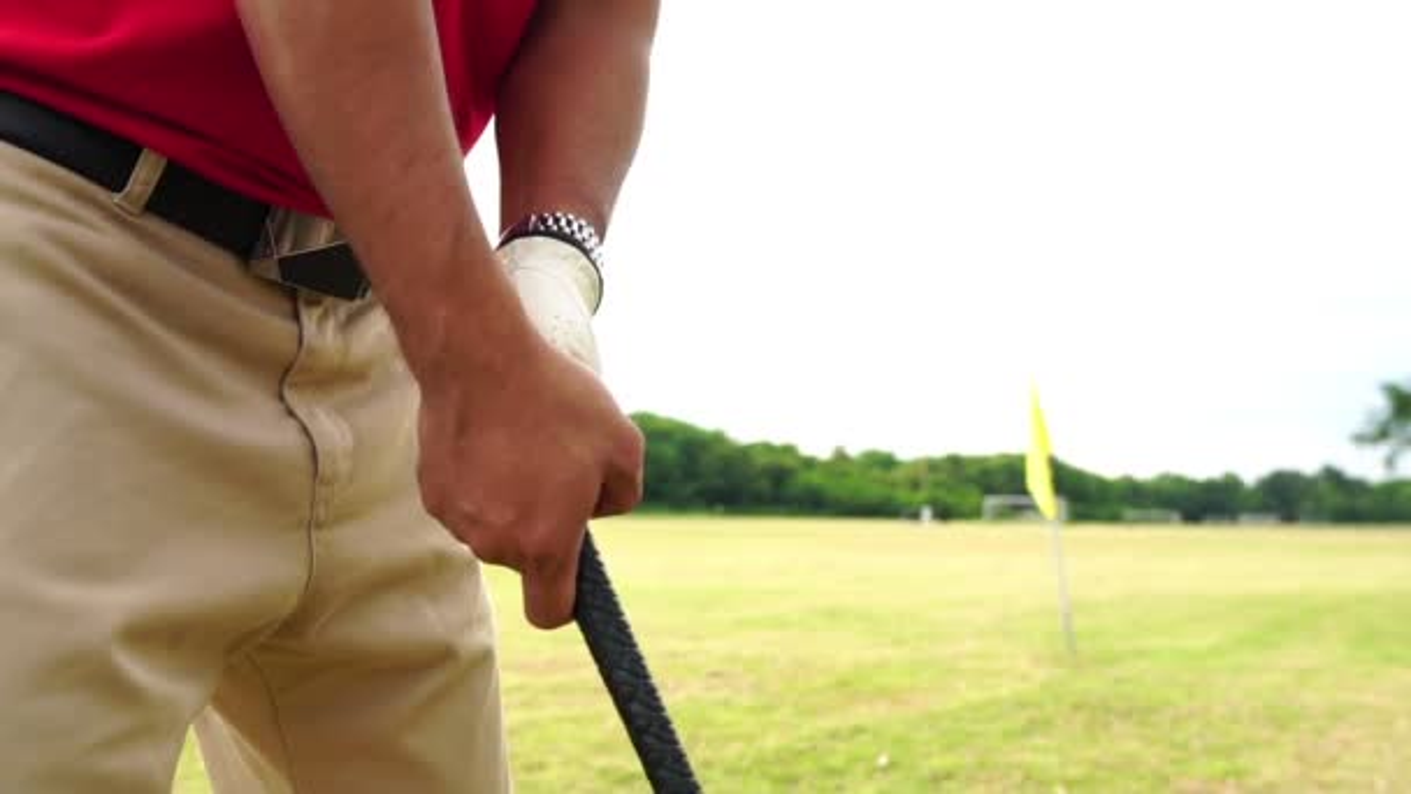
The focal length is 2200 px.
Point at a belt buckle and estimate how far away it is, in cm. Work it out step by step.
Pixel: (307, 256)
Edge pixels: (261, 233), (370, 286)
Span in pixels = sqrt((370 - 261)^2 + (286 - 233)^2) = 121 px
Real span ≈ 6.9 cm
Depth = focal length * real span / span in pixels = 2200 * 6.9 / 121 = 125.5 cm
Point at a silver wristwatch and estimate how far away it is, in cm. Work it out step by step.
Pixel: (560, 233)
Edge pixels: (511, 226), (602, 247)
Span in pixels = sqrt((602 - 511)^2 + (247 - 226)^2) = 93 px
Real span ≈ 5.5 cm
Depth = focal length * real span / span in pixels = 2200 * 5.5 / 93 = 130.1 cm
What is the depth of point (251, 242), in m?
1.24
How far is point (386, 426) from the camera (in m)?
1.34
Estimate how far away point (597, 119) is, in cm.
135.3
